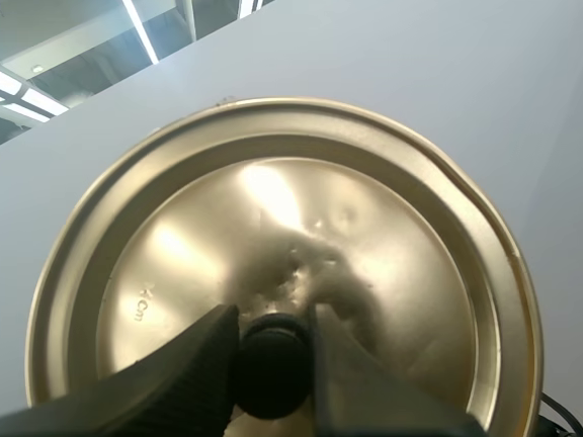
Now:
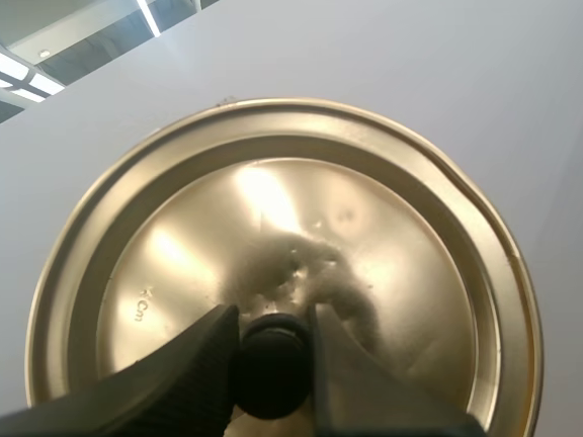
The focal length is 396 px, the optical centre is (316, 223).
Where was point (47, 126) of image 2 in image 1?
[38, 139]
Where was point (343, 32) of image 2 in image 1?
[330, 54]
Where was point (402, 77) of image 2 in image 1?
[385, 97]
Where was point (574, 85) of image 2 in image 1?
[547, 108]
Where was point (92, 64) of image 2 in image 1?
[85, 79]
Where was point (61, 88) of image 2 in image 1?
[57, 105]
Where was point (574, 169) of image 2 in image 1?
[548, 187]
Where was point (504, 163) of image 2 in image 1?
[483, 180]
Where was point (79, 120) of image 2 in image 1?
[71, 134]
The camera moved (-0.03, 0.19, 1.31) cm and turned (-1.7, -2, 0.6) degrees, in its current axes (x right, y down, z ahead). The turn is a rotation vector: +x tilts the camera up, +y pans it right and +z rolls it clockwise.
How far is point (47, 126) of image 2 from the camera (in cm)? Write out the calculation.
Same point in image 1: (38, 139)
Lens distortion: small
Corrected for the turn = (38, 139) rotated by (1.7, 2, -0.6) degrees = (56, 132)
Parallax in x = 56 - 47 = 9 px, too small to triangulate
Estimated depth ≈ 35.4 cm
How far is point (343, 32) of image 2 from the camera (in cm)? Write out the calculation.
Same point in image 1: (330, 54)
Lens distortion: small
Corrected for the turn = (330, 54) rotated by (1.7, 2, -0.6) degrees = (342, 39)
Parallax in y = 39 - 32 = 7 px, too small to triangulate
Estimated depth ≈ 41.0 cm
